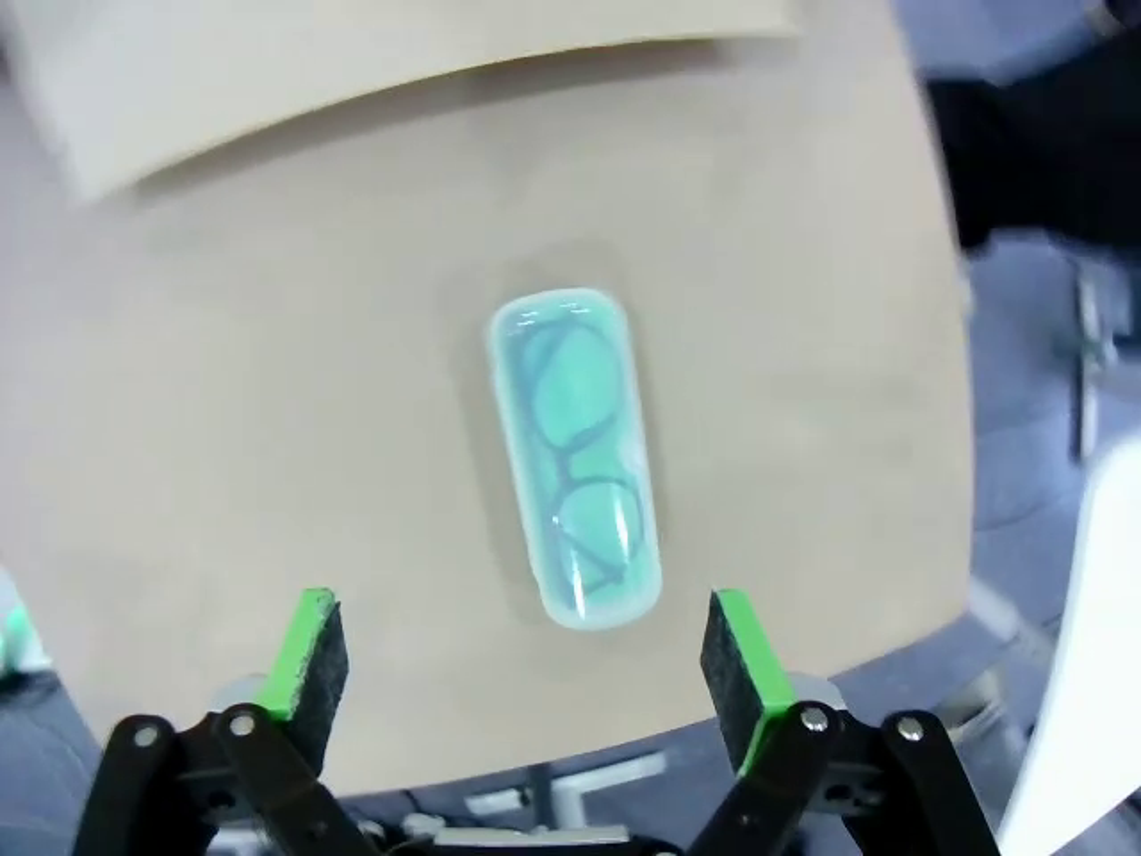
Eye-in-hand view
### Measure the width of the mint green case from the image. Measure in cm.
6.1

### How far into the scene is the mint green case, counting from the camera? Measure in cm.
27.7

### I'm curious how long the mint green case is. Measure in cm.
16.0

